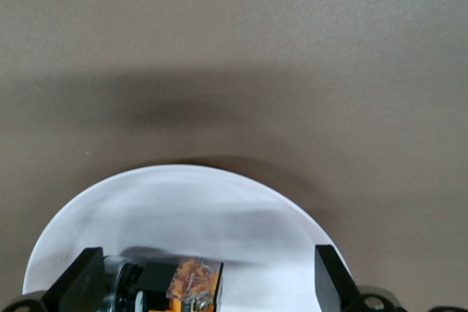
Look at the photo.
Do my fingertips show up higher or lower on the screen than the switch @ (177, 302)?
higher

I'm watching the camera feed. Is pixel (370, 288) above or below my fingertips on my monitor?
below

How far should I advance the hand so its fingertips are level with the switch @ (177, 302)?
0.7 cm

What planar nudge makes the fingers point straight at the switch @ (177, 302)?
left by 1.6 cm, then down by 2.9 cm

